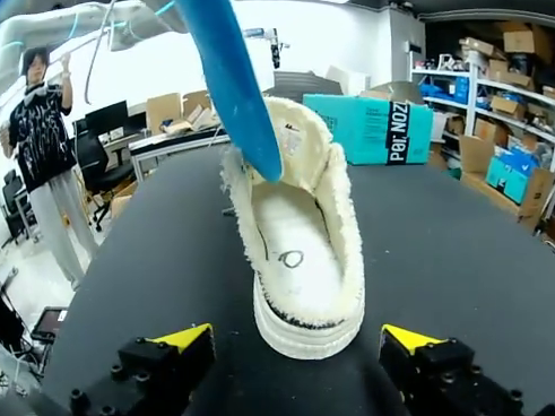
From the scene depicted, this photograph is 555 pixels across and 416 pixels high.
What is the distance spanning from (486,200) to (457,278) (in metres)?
0.298

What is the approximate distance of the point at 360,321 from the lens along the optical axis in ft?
0.456

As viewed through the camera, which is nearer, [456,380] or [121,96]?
[456,380]

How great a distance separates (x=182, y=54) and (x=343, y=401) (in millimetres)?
3577

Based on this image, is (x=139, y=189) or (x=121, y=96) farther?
(x=121, y=96)

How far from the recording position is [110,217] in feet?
6.977

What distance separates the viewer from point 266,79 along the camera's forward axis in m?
2.988

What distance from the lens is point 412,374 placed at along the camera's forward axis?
0.056 metres

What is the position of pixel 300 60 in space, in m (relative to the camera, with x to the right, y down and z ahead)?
(0.292, -2.241, 3.078)

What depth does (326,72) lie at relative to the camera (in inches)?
126.35

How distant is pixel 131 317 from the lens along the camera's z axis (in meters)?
0.164

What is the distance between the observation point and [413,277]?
18.6 cm

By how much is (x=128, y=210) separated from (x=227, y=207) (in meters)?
0.194

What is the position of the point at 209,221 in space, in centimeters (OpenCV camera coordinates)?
(-8.9, 1.6, 30.2)

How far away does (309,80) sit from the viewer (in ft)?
10.029

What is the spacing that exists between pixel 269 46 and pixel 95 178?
203.7 cm

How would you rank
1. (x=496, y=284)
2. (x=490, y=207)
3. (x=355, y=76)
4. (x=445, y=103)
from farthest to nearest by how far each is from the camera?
(x=355, y=76)
(x=445, y=103)
(x=490, y=207)
(x=496, y=284)

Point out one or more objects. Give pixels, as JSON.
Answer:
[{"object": "insole", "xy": [213, 50]}]
